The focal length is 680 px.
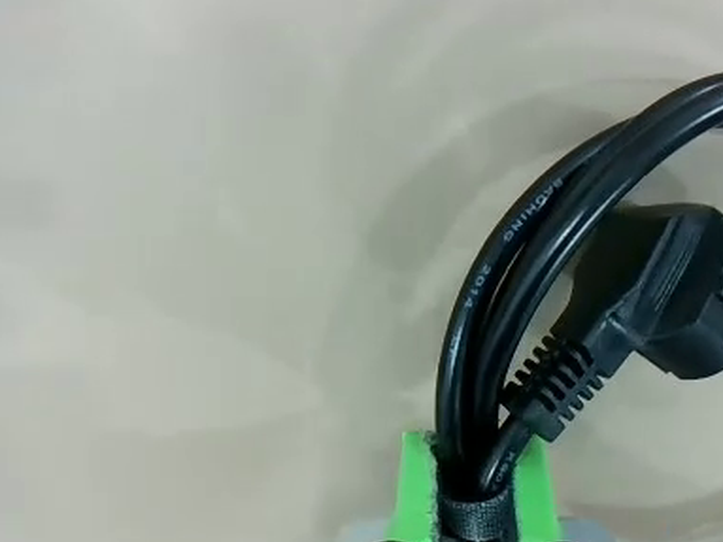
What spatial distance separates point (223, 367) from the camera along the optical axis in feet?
0.567

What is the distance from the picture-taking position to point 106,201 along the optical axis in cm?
16.3

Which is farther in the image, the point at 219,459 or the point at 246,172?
the point at 219,459

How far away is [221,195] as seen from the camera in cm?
16.1

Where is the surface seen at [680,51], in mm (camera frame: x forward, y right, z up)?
(144, 74, 54)

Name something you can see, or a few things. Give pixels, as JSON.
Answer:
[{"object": "cable", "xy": [693, 299]}]

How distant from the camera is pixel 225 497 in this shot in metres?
0.184

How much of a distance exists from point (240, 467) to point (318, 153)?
87mm

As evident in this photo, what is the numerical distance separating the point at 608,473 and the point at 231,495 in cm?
10.6

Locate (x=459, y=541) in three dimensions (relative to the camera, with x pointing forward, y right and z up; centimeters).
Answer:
(13.3, 2.0, -5.6)

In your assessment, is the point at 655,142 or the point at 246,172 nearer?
the point at 655,142

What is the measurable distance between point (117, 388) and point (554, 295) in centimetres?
11.7

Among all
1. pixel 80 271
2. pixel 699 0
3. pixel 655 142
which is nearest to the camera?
pixel 655 142

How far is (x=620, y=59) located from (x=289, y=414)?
0.397 ft

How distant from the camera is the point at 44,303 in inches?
6.76

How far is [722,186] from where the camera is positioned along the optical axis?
15.2cm

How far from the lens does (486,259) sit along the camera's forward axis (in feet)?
0.417

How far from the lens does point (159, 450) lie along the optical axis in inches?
7.12
